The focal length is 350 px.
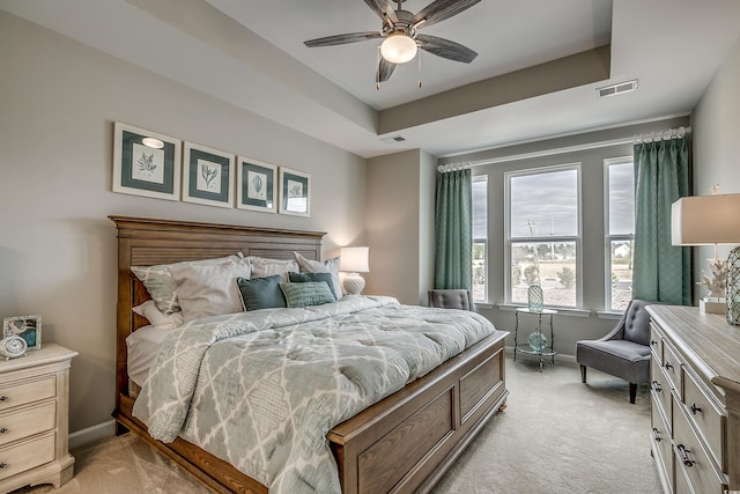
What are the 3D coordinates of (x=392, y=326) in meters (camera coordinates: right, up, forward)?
(0.15, -0.54, 2.39)

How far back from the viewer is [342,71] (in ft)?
11.0

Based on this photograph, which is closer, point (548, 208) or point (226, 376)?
point (226, 376)

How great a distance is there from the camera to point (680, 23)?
2.25m

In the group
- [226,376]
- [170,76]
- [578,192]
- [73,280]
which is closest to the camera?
[226,376]

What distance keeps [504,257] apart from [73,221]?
176 inches

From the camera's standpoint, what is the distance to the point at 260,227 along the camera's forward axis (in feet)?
12.0

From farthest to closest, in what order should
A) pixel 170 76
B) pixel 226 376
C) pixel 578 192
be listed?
pixel 578 192, pixel 170 76, pixel 226 376

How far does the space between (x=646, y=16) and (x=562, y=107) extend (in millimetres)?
1292

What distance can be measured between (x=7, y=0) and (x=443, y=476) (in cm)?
378

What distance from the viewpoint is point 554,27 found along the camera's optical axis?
271cm

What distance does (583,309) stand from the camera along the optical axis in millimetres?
4191

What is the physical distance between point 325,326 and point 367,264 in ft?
7.02

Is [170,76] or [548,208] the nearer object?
[170,76]

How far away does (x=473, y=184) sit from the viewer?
4992 millimetres

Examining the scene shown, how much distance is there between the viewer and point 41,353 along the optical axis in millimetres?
2010

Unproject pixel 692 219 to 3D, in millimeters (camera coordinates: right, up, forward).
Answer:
(1707, 147, 1878)

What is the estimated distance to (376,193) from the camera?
5117mm

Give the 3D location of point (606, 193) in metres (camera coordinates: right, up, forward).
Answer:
(2.73, 0.61, 4.09)

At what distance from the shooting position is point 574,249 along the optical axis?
4309 mm

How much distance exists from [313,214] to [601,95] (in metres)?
3.18

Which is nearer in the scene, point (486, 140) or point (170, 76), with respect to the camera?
point (170, 76)

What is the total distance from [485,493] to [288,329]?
1438mm
